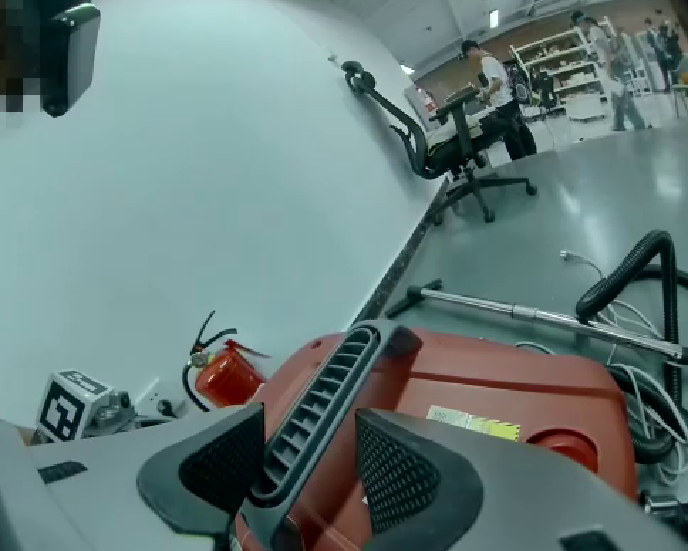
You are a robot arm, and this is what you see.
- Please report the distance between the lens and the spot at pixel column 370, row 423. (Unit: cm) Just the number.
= 8.6
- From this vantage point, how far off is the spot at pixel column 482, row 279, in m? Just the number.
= 0.765
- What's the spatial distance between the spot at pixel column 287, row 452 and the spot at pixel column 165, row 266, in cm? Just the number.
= 54.0
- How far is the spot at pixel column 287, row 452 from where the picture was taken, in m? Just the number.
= 0.081
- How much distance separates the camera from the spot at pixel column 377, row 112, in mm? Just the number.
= 1307
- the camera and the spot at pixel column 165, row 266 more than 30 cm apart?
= yes
